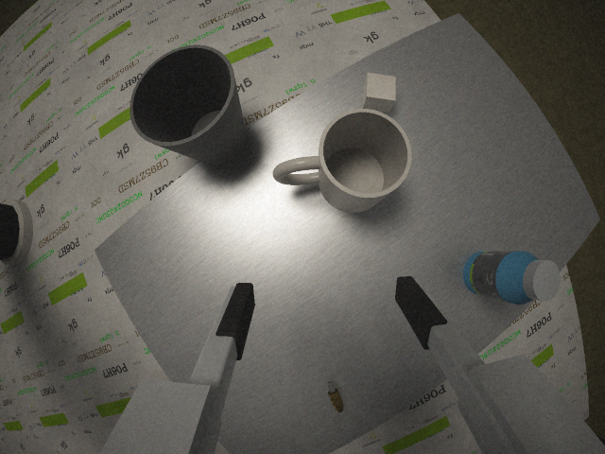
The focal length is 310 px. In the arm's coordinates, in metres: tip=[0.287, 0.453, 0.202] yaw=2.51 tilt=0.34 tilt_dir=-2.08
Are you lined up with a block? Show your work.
Block: pixel (379, 92)
Where the gripper would land: (320, 270)
Error right in the image ≈ 0.062 m
Error up in the image ≈ 0.163 m
Image right, in the arm's axes = (cos(yaw), sin(yaw)) = (cos(2.51), sin(2.51)) = (-0.807, 0.590)
Image up, in the arm's axes = (-sin(yaw), cos(yaw)) = (-0.590, -0.807)
Move = error right × image right + error up × image up = 0.062 × (-0.807, 0.590) + 0.163 × (-0.590, -0.807) = (-0.146, -0.095) m
New position = tip + move = (0.287, 0.453) + (-0.146, -0.095) = (0.141, 0.358) m
Distance to move = √((-0.146)² + (-0.095)²) = 0.174 m
Lined up (within 0.02 m)? 0.174 ≥ 0.02, so no
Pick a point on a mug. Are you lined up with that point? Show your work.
Mug: pixel (354, 161)
Where the gripper would land: (320, 270)
Error right in the image ≈ 0.035 m
Error up in the image ≈ 0.101 m
Image right, in the arm's axes = (cos(yaw), sin(yaw)) = (cos(2.51), sin(2.51)) = (-0.807, 0.590)
Image up, in the arm's axes = (-sin(yaw), cos(yaw)) = (-0.590, -0.807)
Move = error right × image right + error up × image up = 0.035 × (-0.807, 0.590) + 0.101 × (-0.590, -0.807) = (-0.088, -0.061) m
New position = tip + move = (0.287, 0.453) + (-0.088, -0.061) = (0.199, 0.392) m
Distance to move = √((-0.088)² + (-0.061)²) = 0.107 m
Lined up (within 0.02 m)? 0.107 ≥ 0.02, so no
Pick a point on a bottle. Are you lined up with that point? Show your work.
Bottle: pixel (511, 276)
Where the gripper would land: (320, 270)
Error right in the image ≈ 0.146 m
Error up in the image ≈ -0.008 m
Image right, in the arm's axes = (cos(yaw), sin(yaw)) = (cos(2.51), sin(2.51)) = (-0.807, 0.590)
Image up, in the arm's axes = (-sin(yaw), cos(yaw)) = (-0.590, -0.807)
Move = error right × image right + error up × image up = 0.146 × (-0.807, 0.590) + (-0.008) × (-0.590, -0.807) = (-0.113, 0.093) m
New position = tip + move = (0.287, 0.453) + (-0.113, 0.093) = (0.174, 0.546) m
Distance to move = √((-0.113)² + 0.093²) = 0.146 m
Lined up (within 0.02 m)? 0.146 ≥ 0.02, so no
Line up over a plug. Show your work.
Plug: pixel (335, 397)
Where the gripper would land: (320, 270)
Error right in the image ≈ 0.012 m
Error up in the image ≈ -0.124 m
Image right, in the arm's axes = (cos(yaw), sin(yaw)) = (cos(2.51), sin(2.51)) = (-0.807, 0.590)
Image up, in the arm's axes = (-sin(yaw), cos(yaw)) = (-0.590, -0.807)
Move = error right × image right + error up × image up = 0.012 × (-0.807, 0.590) + (-0.124) × (-0.590, -0.807) = (0.063, 0.107) m
New position = tip + move = (0.287, 0.453) + (0.063, 0.107) = (0.350, 0.560) m
Distance to move = √(0.063² + 0.107²) = 0.124 m
Lined up before moving (within 0.02 m)? 0.124 ≥ 0.02, so no
